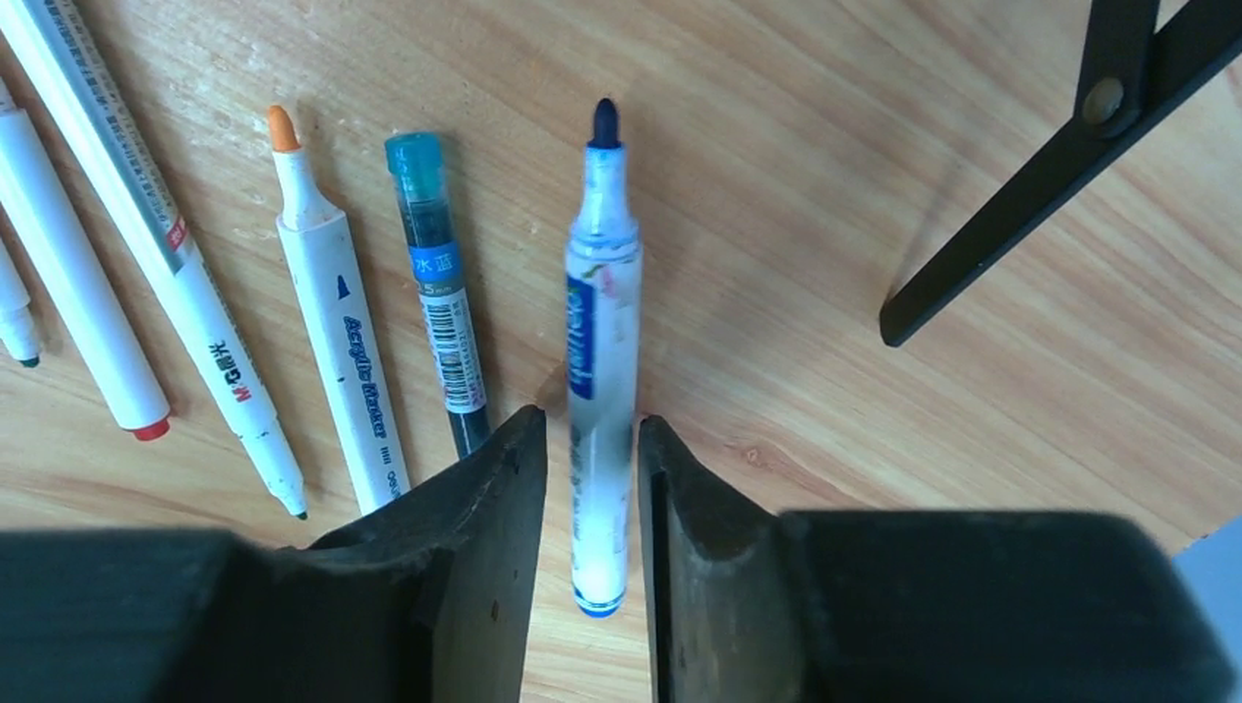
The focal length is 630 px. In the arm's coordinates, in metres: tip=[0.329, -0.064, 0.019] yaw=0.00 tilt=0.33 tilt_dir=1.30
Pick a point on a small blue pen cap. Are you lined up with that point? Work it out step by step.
Small blue pen cap: at (416, 157)
Going straight down, the gripper lands at: (589, 423)
Offset right in the picture ≈ -0.028 m
Offset up in the picture ≈ 0.064 m
Picture right, in the arm's axes = (cos(yaw), sin(yaw)) = (cos(0.00), sin(0.00)) = (1.000, 0.000)
Picture up, in the arm's axes = (-sin(yaw), cos(yaw)) = (0.000, 1.000)
Move = offset right * picture right + offset up * picture up = -0.028 * (1.000, 0.000) + 0.064 * (0.000, 1.000) = (-0.028, 0.064) m
Goal = tip + move = (0.329, -0.064) + (-0.028, 0.064) = (0.301, 0.000) m
Distance to move = sqrt((-0.028)^2 + 0.064^2) = 0.070 m
Lined up (within 0.02 m)? 0.070 >= 0.02, so no
